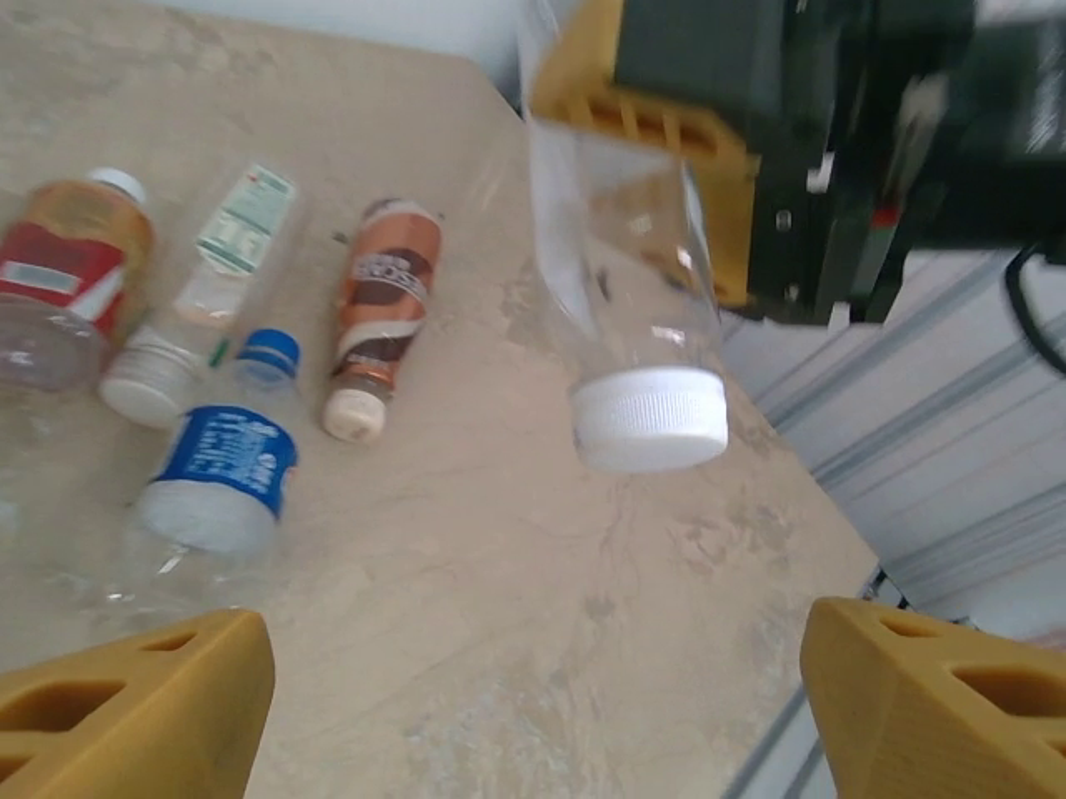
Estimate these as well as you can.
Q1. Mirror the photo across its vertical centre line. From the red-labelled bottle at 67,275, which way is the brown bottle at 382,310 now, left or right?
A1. Left.

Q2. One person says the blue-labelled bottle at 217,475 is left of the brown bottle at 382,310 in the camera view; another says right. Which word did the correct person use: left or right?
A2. Left.

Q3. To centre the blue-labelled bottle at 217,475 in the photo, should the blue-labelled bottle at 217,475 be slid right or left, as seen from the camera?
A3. Right.

